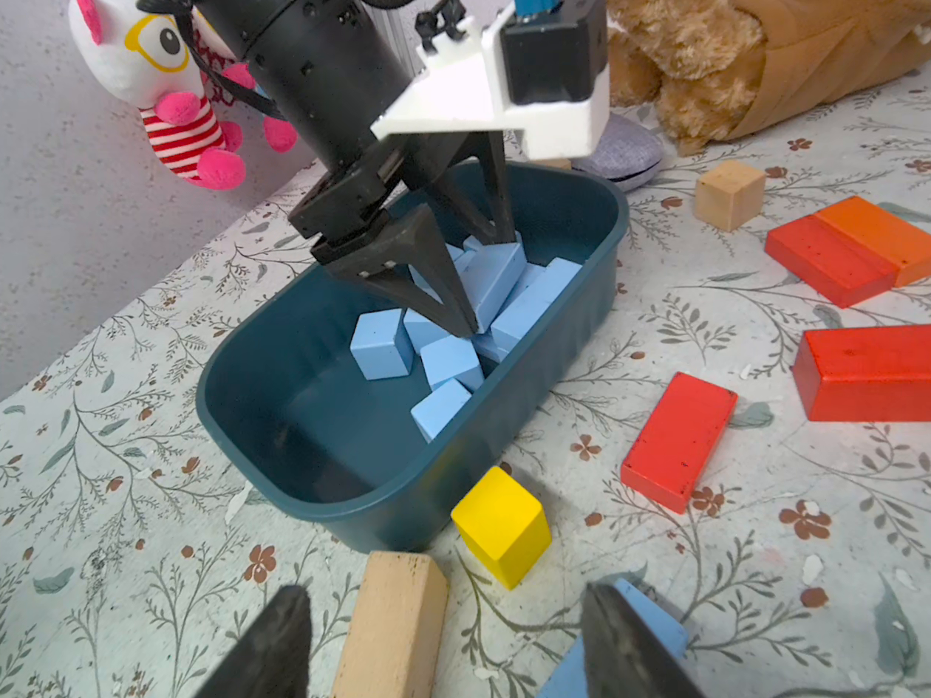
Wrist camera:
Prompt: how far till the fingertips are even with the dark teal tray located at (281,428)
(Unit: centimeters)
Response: 19.0 centimeters forward.

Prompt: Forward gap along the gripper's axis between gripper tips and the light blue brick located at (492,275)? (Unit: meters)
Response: 0.204 meters along the approach axis.

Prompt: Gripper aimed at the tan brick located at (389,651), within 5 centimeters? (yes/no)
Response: no

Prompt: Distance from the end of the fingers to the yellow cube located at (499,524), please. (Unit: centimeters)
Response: Looks like 11.7 centimeters.

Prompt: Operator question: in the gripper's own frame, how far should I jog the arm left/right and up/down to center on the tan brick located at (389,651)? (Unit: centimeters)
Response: To center the tan brick located at (389,651) on the tool axis, the gripper moves 2.3 centimeters left and 9.6 centimeters down.

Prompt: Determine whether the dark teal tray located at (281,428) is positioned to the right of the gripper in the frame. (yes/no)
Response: no

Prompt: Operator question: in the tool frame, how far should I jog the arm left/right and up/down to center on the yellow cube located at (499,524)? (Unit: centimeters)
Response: In the tool frame, pointing the fingers straight at the yellow cube located at (499,524) calls for a shift of 2.1 centimeters right and 7.2 centimeters down.

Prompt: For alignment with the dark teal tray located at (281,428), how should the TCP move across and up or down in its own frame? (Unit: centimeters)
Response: To line the gripper up with the dark teal tray located at (281,428) in its own frame, it should move 10.6 centimeters left and 10.1 centimeters down.

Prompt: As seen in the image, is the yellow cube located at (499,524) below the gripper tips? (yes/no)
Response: No.

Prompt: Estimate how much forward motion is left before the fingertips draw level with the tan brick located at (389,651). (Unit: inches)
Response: The tan brick located at (389,651) is 2.2 inches ahead.

